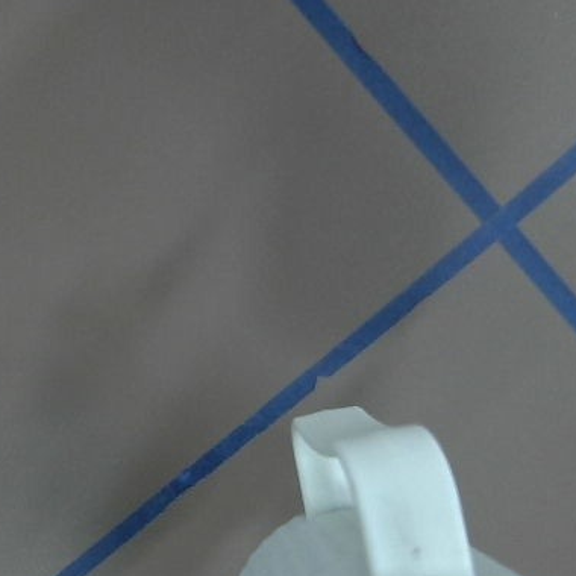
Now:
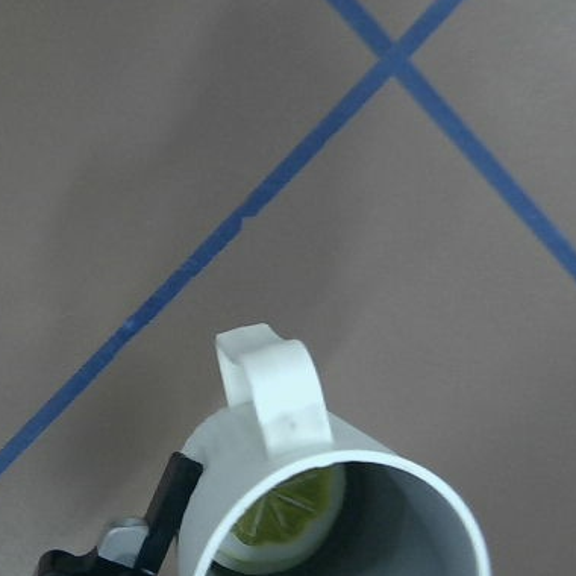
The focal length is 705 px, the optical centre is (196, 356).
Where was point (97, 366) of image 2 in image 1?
[146, 517]
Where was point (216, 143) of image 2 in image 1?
[295, 296]
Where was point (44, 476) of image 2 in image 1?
out of view
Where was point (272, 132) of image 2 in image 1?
[358, 289]
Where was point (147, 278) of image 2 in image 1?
[208, 430]
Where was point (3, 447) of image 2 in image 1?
out of view
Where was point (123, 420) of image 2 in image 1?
out of view
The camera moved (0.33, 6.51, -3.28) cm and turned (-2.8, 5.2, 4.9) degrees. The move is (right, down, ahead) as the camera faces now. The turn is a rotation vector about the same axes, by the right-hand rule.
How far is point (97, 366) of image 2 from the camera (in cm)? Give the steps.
Same point in image 1: (146, 517)
Lens distortion: small
With the camera's turn undone = (146, 517) rotated by (2.8, -5.2, -4.9) degrees = (95, 489)
Shift in y = 489 - 366 = 123 px
Pixels from centre = 489 - 356 = 133 px
Depth = (focal length · move down - pixels from centre · move ahead) / shift = (705 · 6.51 - 133 · (-3.28)) / 123 = (4589.55 - (-436.24)) / 123 = 5025.79 / 123 = 40.9 cm
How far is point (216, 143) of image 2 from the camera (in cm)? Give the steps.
Same point in image 1: (295, 296)
Lens distortion: small
With the camera's turn undone = (295, 296) rotated by (2.8, -5.2, -4.9) degrees = (224, 256)
Shift in y = 256 - 143 = 113 px
Pixels from centre = 256 - 356 = -100 px
Depth = (focal length · move down - pixels from centre · move ahead) / shift = (705 · 6.51 - (-100) · (-3.28)) / 113 = (4589.55 - 328) / 113 = 4261.55 / 113 = 37.7 cm
